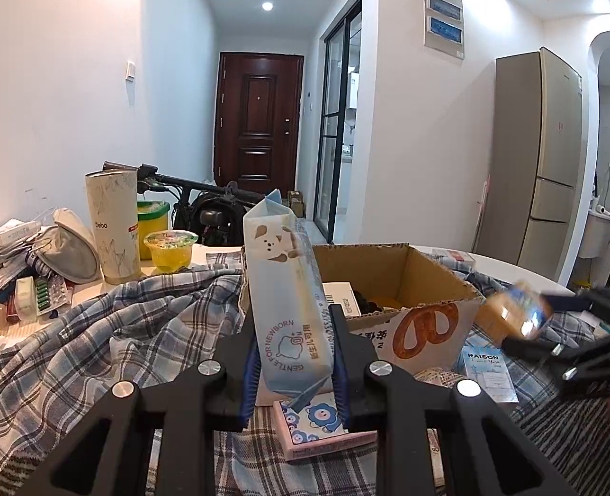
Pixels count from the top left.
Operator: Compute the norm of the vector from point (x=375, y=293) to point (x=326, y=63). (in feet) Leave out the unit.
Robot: 10.8
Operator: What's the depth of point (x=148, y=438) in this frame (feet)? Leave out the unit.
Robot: 0.2
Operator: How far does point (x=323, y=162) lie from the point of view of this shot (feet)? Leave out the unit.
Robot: 10.1
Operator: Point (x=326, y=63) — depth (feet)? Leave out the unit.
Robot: 9.3
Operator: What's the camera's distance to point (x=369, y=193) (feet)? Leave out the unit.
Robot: 5.4
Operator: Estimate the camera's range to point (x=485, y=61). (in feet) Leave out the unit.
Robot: 4.6
